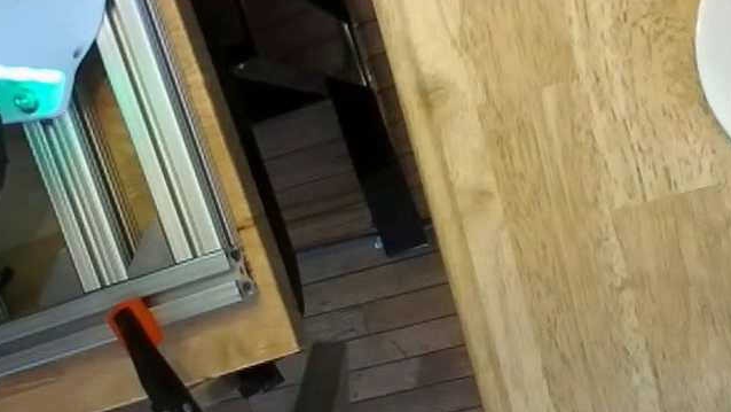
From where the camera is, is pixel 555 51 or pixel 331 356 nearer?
pixel 331 356

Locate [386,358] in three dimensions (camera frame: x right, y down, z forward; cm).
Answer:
(3.8, 26.7, 145.2)

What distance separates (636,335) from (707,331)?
4.2 cm

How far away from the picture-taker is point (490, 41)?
1.670 ft

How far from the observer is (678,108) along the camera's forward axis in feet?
1.608

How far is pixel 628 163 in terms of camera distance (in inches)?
19.64

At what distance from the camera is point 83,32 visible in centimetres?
58.3

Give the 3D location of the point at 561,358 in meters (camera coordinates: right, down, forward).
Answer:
(0.124, 0.096, 0.518)

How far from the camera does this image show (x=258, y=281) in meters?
0.620

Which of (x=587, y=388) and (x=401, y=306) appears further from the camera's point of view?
(x=401, y=306)

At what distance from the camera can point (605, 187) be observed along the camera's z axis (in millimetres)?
503

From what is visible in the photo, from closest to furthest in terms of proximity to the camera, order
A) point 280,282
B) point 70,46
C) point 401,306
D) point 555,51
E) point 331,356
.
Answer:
point 331,356 < point 555,51 < point 70,46 < point 280,282 < point 401,306

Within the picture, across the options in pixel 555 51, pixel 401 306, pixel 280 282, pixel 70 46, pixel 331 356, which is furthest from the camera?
pixel 401 306

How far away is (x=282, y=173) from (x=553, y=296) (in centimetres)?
93.3

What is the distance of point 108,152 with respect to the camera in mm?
604

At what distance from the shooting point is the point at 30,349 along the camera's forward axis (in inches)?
24.25

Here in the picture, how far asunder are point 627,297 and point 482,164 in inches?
4.76

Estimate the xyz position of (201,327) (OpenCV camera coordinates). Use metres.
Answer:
(-0.122, 0.091, 0.631)

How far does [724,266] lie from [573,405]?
12.6 centimetres

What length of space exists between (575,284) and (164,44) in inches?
12.88

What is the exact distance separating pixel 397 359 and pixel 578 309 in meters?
0.961

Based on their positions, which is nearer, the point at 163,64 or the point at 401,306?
the point at 163,64

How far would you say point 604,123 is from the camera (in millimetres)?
500
